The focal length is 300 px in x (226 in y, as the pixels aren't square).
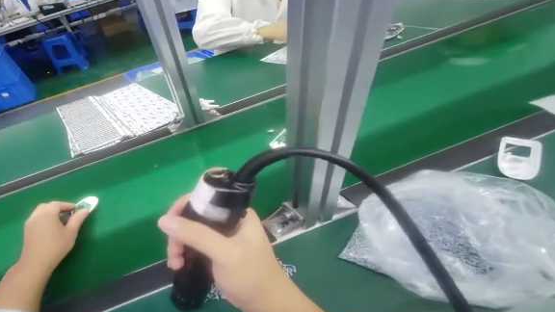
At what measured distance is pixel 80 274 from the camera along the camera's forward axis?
0.365m

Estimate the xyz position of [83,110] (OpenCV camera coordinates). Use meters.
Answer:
(-0.511, -0.170, 0.696)

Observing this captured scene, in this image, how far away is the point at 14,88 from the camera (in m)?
2.376

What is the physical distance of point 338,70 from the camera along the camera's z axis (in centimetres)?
21.8

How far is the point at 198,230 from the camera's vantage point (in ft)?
0.655

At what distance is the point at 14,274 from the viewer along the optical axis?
0.264 metres

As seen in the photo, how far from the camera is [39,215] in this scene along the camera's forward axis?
1.111ft

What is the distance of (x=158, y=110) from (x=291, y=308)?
61.1 cm

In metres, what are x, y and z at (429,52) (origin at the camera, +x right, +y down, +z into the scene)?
(0.724, -0.712, 1.934)

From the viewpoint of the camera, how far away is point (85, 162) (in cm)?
53.1

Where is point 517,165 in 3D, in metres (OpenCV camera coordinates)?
(0.288, 0.016, 0.528)

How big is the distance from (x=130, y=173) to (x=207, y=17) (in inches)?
26.00

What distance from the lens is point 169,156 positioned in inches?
22.12

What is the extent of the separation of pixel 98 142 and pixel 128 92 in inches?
11.46

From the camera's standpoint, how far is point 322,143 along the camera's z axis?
274mm
